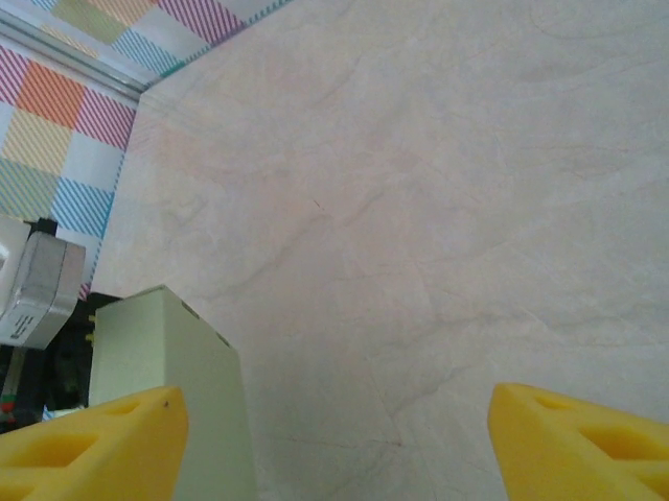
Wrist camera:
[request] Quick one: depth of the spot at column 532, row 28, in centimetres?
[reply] ~26.3 centimetres
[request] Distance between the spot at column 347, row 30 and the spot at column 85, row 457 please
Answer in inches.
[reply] ~16.2 inches
